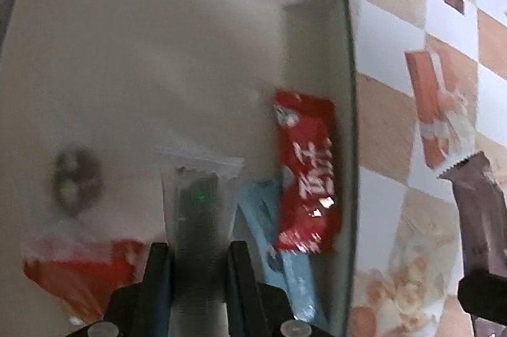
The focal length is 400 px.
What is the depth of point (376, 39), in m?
0.272
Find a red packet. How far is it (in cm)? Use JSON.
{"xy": [305, 189], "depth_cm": 22.1}
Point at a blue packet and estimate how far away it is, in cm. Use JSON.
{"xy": [271, 239], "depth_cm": 22.1}
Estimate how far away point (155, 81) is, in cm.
24.1
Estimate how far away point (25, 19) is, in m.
0.222
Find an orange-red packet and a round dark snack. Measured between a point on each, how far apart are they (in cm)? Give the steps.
Orange-red packet: pixel (83, 273), depth ≈ 19.2 cm
Round dark snack: pixel (72, 180), depth ≈ 22.6 cm
Difference in the image plane ≈ 4.8 cm
Depth difference = 22.6 - 19.2 = 3.4 cm
Distance = √(difference in the image plane² + depth difference²) = √(4.8² + 3.4²) = 5.9 cm
